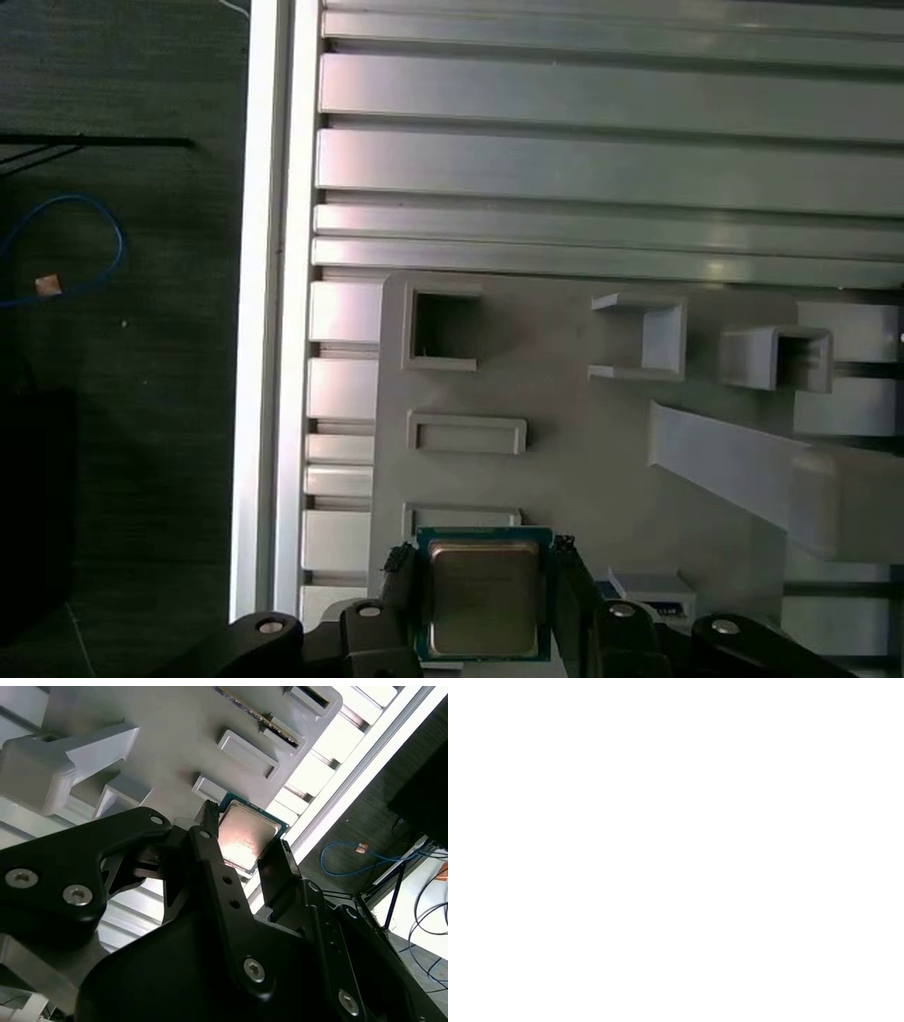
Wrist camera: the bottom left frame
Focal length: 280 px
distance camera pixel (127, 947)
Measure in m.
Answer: It's about 0.063 meters away.
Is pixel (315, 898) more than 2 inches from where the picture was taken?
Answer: yes
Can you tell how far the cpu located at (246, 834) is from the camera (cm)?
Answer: Its depth is about 15.1 centimeters.
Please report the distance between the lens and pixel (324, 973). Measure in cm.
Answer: Its depth is about 7.3 centimeters.
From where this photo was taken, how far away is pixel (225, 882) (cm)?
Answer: 9.0 centimeters, roughly.
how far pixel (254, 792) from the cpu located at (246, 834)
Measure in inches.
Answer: approx 5.3 inches
